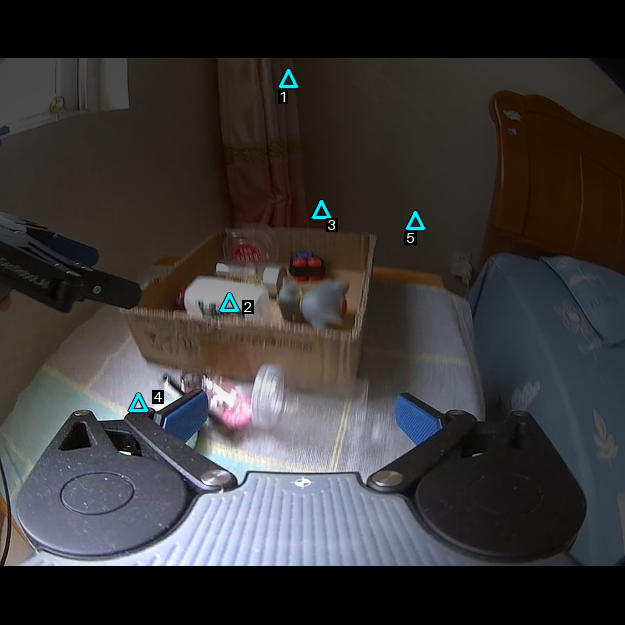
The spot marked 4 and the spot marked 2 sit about 149mm from each other.
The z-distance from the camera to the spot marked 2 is 277mm.
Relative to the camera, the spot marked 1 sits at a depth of 646mm.
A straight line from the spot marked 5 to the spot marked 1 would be 705mm long.
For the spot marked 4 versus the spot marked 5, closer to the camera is the spot marked 4.
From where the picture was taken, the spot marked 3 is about 1104mm away.
